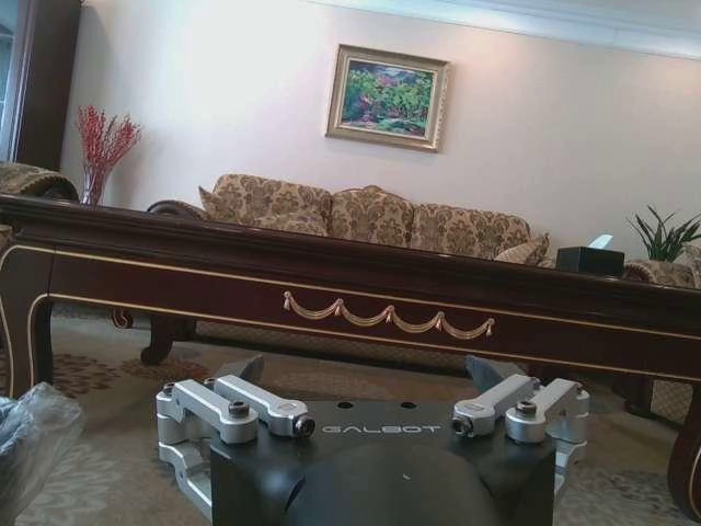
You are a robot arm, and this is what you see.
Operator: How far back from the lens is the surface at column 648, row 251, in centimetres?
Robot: Roughly 283.3 cm.
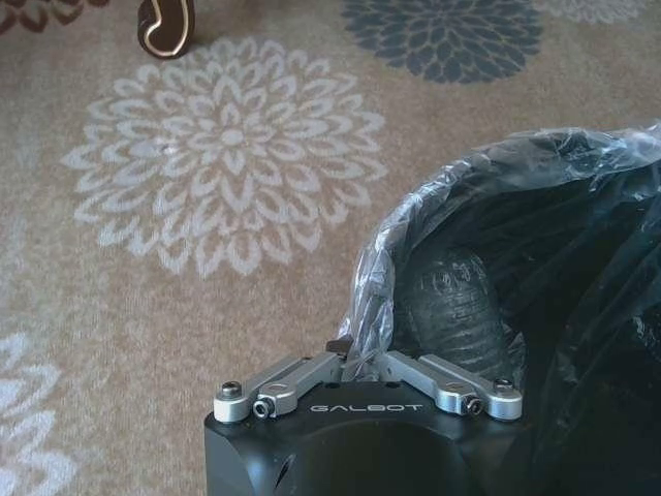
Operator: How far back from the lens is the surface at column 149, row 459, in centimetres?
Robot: Roughly 39.4 cm.
